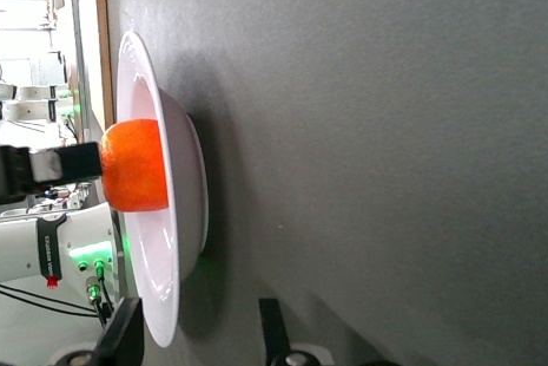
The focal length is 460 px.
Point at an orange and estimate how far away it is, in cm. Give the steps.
Location: (136, 167)
Endpoints: (129, 121), (137, 212)
Size in pixels = sqrt((137 - 129)^2 + (212 - 121)^2) = 91 px
Physical size: about 5.9 cm
Distance from the camera = focal length * physical size / size in pixels = 460 * 5.9 / 91 = 29.8 cm
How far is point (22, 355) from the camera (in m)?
0.904
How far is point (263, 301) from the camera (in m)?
0.155
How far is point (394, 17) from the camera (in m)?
0.118
